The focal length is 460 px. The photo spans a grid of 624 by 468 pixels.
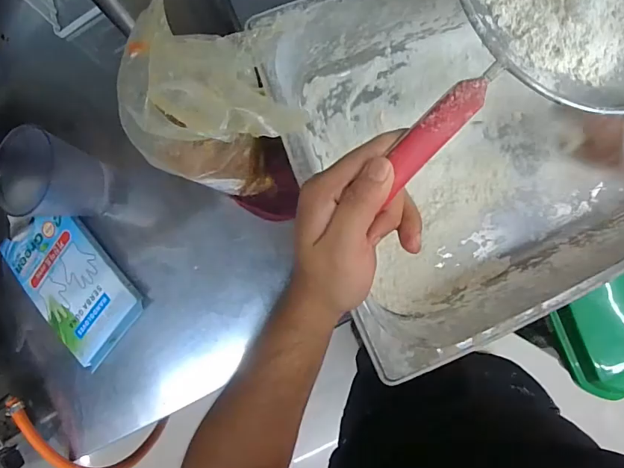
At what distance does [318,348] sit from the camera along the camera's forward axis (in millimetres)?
318

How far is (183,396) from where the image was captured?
0.50m

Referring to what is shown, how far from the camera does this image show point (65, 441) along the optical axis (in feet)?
1.67

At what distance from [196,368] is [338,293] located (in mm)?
287

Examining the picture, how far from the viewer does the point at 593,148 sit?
1.201ft

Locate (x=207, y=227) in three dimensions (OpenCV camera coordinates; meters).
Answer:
(-0.119, -0.007, 0.511)

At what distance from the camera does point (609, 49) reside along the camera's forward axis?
29.9 cm

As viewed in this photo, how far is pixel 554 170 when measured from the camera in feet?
1.56

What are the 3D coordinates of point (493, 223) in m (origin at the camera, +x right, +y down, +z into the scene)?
(0.201, -0.011, 0.481)

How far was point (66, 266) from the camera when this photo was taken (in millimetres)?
473

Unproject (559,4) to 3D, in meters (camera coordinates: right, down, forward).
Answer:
(0.183, -0.181, 0.284)

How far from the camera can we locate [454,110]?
0.27 m

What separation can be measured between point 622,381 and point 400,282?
0.47 m

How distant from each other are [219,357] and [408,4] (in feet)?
1.37

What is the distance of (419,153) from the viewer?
27.0cm
